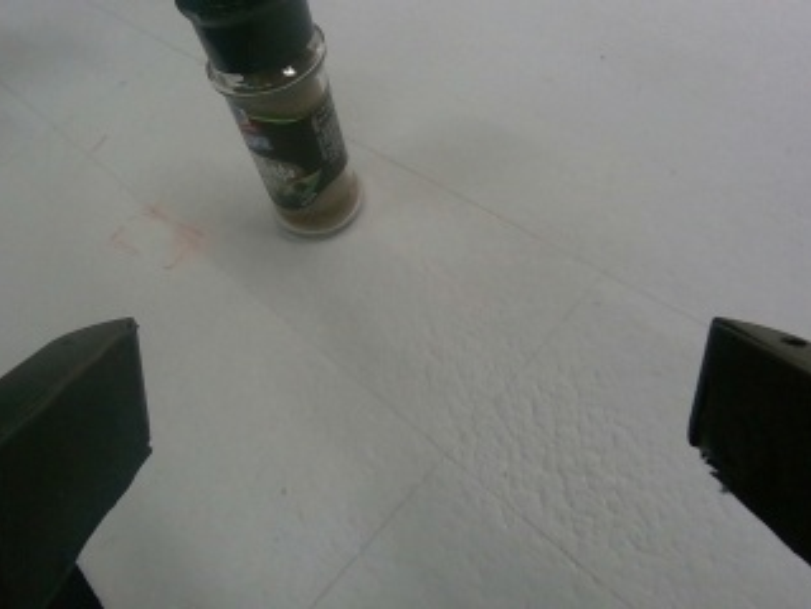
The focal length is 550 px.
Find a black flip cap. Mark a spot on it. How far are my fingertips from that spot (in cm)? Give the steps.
Where the fingertips would meet: pixel (409, 346), depth ~ 11.2 cm
Black flip cap: pixel (254, 31), depth ~ 16.5 cm
Ahead = object depth - fingertip depth = 16.5 - 11.2 = 5.3 cm
Right of the fingertips ~ -4.2 cm
Down from the fingertips ~ -9.1 cm
Distance = sqrt(ahead**2 + right**2 + down**2) = sqrt(5.3**2 + (-4.2)**2 + (-9.1)**2) = 11.3 cm
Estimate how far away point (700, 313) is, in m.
0.191
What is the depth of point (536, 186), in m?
0.236
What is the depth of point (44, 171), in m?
0.308
